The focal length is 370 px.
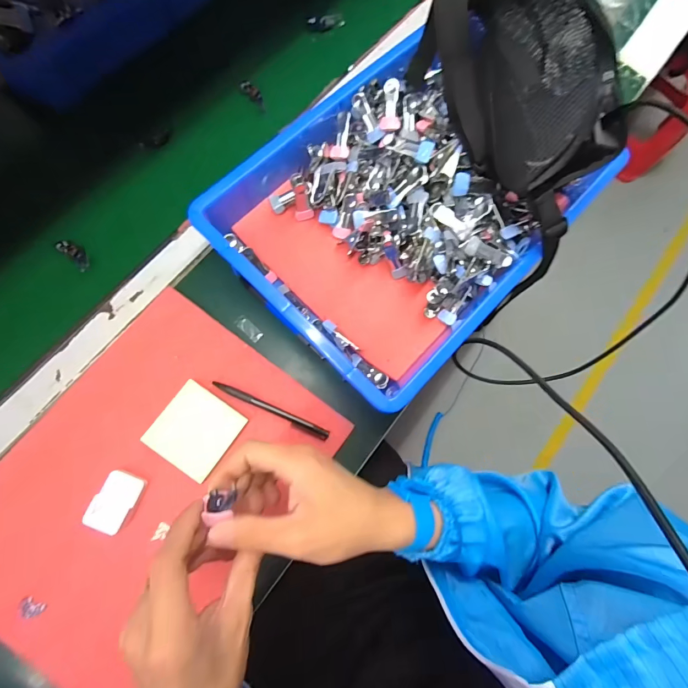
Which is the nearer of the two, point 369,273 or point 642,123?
point 369,273

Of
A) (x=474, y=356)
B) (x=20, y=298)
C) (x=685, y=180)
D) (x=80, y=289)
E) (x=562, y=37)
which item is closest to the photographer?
(x=562, y=37)

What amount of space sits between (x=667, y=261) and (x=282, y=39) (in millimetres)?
1537

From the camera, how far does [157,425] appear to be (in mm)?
373

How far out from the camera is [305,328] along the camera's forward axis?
363mm

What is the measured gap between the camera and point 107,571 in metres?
0.375

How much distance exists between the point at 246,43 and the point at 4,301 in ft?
1.574

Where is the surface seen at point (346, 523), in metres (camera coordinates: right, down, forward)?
(0.002, 0.127, 0.262)

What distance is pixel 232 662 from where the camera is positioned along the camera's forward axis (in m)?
0.237

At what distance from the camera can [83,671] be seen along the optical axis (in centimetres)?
34.7

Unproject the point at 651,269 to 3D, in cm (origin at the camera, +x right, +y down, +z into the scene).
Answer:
(118.6, -28.7, 142.5)

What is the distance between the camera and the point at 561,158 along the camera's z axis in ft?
1.157

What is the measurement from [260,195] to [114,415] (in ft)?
0.962

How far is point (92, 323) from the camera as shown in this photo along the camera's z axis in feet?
1.354

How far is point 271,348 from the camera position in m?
0.442

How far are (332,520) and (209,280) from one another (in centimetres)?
30.8

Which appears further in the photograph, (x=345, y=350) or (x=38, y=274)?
(x=38, y=274)

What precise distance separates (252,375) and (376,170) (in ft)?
0.894

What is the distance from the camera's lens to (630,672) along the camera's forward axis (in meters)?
0.171

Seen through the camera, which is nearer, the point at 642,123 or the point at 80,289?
the point at 80,289

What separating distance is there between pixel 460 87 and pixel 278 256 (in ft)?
0.848

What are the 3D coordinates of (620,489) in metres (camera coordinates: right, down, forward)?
(0.244, 0.128, 0.327)

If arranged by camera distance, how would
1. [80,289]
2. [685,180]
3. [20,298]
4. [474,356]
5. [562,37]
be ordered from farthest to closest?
[685,180], [474,356], [80,289], [20,298], [562,37]
